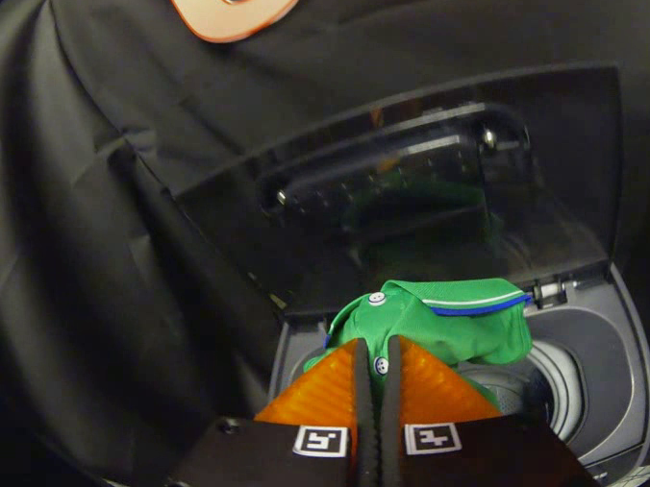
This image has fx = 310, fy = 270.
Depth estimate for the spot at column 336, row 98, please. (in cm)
51 cm.

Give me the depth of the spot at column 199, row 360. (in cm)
66 cm.

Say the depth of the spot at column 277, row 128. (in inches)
23 in.

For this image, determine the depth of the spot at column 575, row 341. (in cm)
23 cm.

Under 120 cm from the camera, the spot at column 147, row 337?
Yes.

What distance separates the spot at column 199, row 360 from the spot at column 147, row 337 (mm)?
152 mm.

